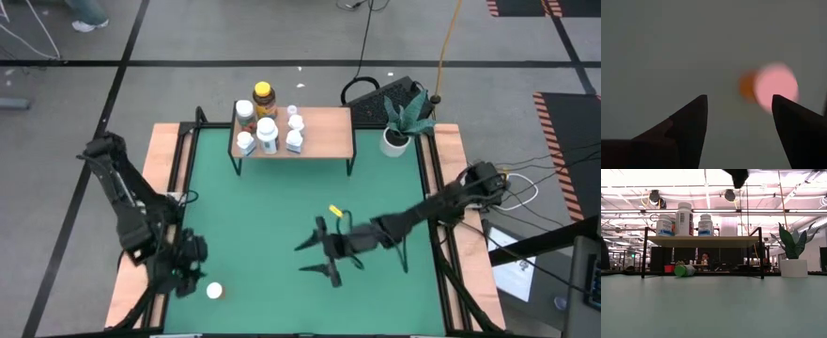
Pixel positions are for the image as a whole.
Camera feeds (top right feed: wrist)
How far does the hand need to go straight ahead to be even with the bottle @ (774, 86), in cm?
7.6 cm.

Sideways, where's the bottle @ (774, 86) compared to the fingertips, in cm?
4.3 cm to the right.

